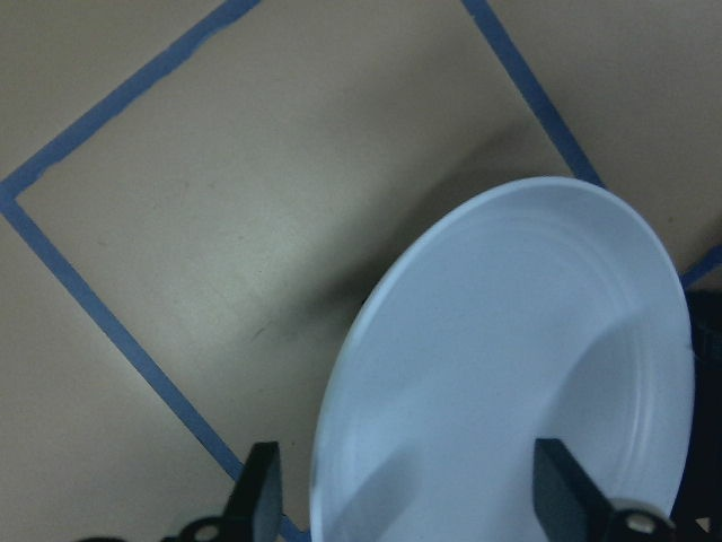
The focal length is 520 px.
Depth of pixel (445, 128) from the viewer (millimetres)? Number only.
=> 249
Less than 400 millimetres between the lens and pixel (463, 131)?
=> Yes
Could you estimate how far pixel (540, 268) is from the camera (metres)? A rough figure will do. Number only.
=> 0.23
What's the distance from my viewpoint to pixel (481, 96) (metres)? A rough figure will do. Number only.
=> 0.25
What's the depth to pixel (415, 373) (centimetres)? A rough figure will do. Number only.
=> 22
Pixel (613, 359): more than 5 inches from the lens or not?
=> Yes
